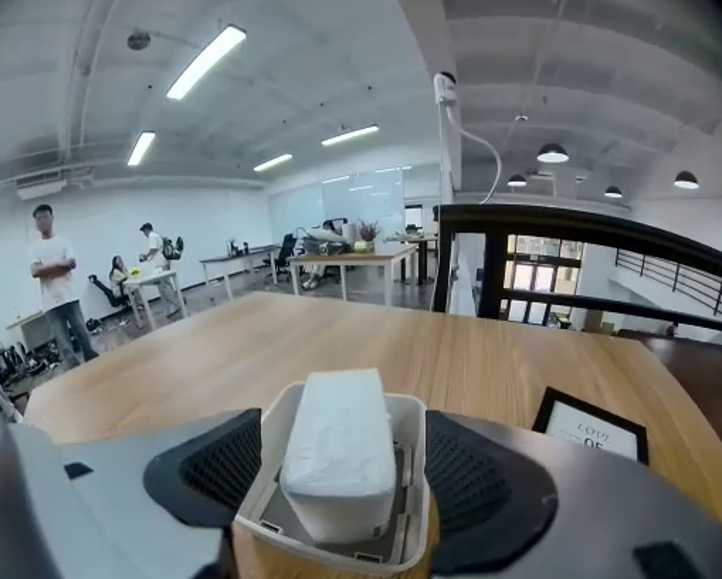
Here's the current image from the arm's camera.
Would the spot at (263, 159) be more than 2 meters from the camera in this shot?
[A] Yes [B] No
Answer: A
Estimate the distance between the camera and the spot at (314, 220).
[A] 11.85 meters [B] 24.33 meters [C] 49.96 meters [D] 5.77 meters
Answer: D
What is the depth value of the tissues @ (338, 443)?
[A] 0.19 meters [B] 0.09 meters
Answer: B
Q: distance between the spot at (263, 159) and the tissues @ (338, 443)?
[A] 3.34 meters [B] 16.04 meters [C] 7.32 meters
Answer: C
